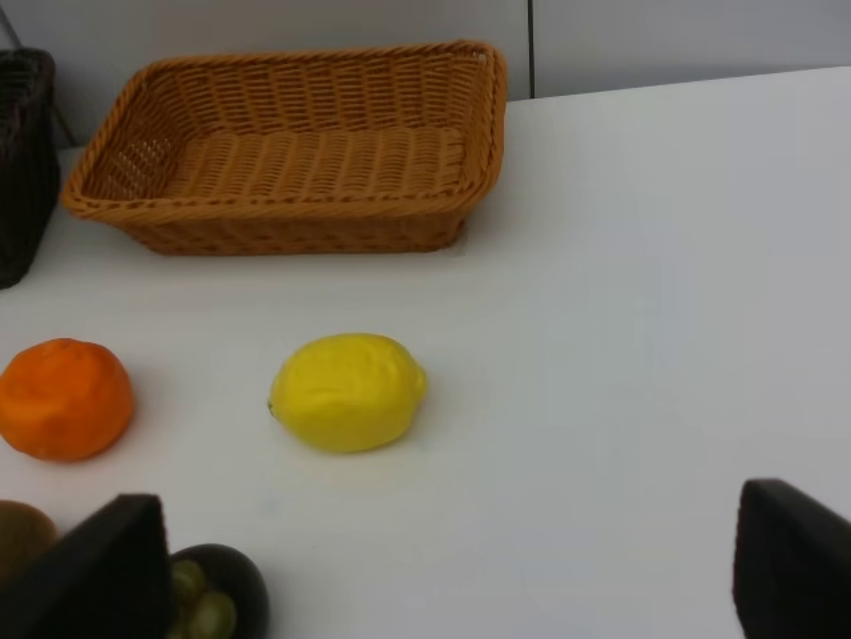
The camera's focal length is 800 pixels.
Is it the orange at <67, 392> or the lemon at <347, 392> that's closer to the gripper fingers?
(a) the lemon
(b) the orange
(a) the lemon
